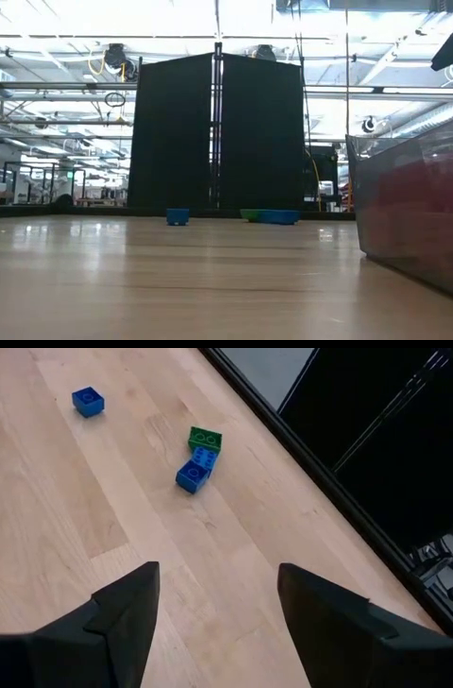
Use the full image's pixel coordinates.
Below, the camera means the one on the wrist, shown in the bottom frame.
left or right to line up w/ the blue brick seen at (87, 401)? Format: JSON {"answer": "left"}
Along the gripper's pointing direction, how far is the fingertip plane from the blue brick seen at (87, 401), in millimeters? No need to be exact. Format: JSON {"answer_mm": 359}
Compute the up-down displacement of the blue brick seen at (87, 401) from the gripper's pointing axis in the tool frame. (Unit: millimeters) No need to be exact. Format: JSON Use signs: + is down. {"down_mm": -62}
